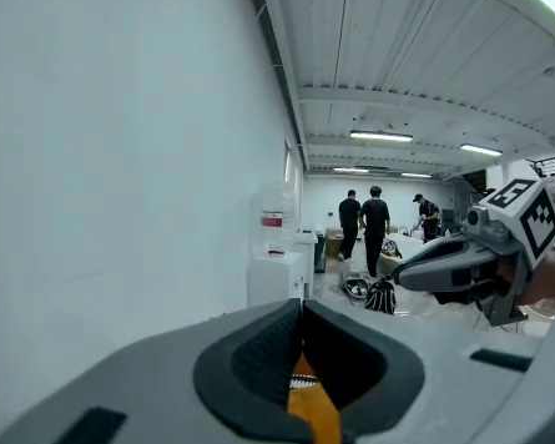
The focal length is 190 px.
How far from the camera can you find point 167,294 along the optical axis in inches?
25.05

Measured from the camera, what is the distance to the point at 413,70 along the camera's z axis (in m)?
1.541

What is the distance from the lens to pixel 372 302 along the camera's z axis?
77.27 inches

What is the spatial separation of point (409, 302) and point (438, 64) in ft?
10.327

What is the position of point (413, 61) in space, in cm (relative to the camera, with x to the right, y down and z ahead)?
(154.0, -188.4, 139.9)

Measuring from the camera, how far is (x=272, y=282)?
1335mm

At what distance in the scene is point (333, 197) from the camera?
15.963 ft

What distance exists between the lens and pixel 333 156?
452.3 centimetres

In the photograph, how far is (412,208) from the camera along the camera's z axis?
431.7 cm

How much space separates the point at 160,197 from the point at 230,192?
55.9 cm

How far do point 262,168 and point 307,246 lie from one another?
127.9cm

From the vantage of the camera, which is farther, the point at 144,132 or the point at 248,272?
the point at 248,272

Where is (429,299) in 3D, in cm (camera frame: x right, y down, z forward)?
(212.2, 116.7, 207.7)

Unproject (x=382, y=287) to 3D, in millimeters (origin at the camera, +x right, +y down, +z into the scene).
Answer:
(1199, 788, 1934)

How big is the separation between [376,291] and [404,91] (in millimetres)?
2846

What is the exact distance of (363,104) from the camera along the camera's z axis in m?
2.289

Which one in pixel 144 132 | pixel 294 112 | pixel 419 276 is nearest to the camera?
pixel 419 276

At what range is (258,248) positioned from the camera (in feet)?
4.672

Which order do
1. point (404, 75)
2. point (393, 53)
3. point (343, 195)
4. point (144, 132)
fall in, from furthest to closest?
point (343, 195) → point (404, 75) → point (393, 53) → point (144, 132)

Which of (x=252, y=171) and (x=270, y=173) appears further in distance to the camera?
(x=270, y=173)

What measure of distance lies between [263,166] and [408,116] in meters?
3.032

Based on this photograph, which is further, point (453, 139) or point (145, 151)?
point (453, 139)

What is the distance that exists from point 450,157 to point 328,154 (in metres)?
3.260
